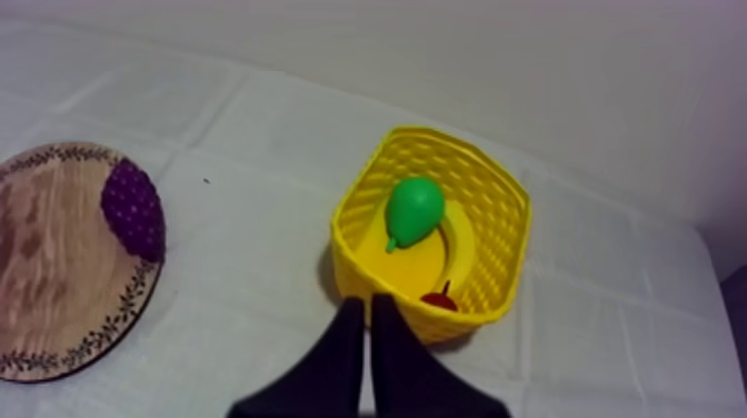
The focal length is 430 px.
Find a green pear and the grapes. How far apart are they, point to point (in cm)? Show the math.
Green pear: pixel (411, 212), depth ≈ 46.7 cm
Grapes: pixel (133, 207), depth ≈ 36.4 cm
Gap across the image ≈ 26.9 cm
Depth gap = 46.7 - 36.4 = 10.3 cm
Straight-line distance = √(gap across the image² + depth gap²) = √(26.9² + 10.3²) = 28.8 cm
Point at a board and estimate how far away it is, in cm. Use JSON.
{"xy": [49, 272], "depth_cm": 34.5}
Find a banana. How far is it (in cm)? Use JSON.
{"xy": [456, 244], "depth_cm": 48.1}
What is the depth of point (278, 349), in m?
0.380
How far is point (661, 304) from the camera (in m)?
0.552
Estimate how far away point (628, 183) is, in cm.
67.9
